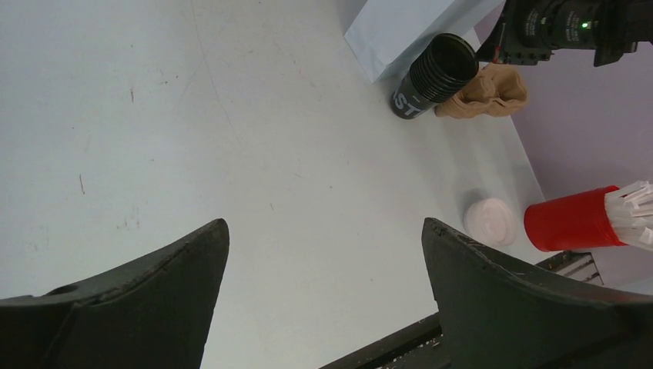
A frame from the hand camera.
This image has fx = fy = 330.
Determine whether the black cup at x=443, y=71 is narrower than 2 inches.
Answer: No
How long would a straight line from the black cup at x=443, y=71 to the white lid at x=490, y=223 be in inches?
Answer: 11.7 inches
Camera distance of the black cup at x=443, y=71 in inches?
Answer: 20.3 inches
